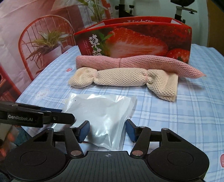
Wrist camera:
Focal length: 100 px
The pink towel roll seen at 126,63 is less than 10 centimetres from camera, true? nope
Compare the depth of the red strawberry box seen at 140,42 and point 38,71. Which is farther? point 38,71
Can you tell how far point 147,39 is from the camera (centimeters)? 19.4
